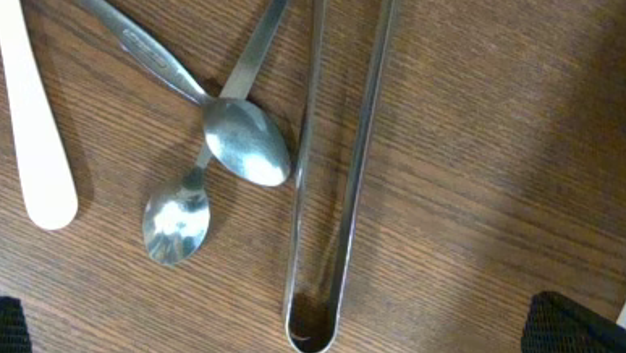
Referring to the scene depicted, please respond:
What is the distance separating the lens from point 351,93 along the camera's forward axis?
23.3 centimetres

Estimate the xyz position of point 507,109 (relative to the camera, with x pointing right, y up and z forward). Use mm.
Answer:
(87, 31, 240)

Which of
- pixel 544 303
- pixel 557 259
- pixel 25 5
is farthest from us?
pixel 557 259

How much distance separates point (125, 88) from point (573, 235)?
0.21 metres

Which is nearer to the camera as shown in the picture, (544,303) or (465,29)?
(544,303)

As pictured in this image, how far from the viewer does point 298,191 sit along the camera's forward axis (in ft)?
0.76

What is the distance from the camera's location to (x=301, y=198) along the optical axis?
9.11 inches

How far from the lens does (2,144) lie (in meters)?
0.22

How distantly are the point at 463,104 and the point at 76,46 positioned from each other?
173mm

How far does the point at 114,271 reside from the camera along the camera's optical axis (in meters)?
0.23

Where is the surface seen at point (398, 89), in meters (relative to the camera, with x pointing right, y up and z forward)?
(0.038, 0.039, 0.235)

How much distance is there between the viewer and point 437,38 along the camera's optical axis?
0.23 meters

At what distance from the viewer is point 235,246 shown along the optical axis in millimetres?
231

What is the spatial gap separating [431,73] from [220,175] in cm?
10.4

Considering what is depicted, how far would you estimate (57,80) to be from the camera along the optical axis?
220 millimetres

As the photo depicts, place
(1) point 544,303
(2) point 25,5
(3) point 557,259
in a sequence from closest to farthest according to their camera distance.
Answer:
(1) point 544,303 → (2) point 25,5 → (3) point 557,259

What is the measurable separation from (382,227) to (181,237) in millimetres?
88

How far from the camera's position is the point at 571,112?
0.796 feet

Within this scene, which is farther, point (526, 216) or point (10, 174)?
point (526, 216)

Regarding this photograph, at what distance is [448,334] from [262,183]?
10.6cm

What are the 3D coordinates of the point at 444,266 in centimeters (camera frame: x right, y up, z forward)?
(5.8, -3.9, 24.0)

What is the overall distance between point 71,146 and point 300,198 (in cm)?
10.2

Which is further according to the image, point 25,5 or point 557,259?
point 557,259
